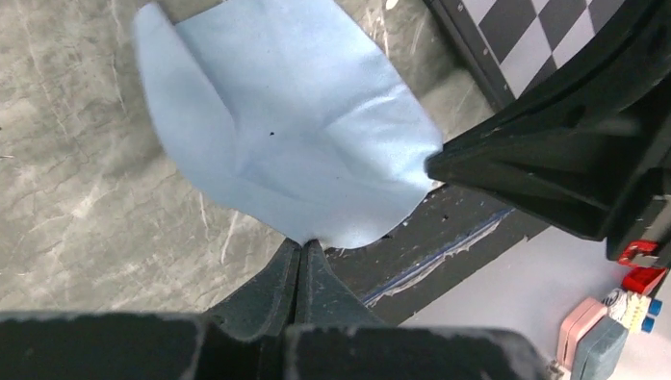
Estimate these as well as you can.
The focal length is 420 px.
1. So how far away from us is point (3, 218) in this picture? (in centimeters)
15.5 centimeters
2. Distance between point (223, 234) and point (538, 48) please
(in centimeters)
21.7 centimeters
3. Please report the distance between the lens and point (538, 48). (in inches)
10.2 inches
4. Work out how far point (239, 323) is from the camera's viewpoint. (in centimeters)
7.2 centimeters
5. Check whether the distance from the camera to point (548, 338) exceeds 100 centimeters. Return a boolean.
False
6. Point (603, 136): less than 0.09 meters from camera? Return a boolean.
False
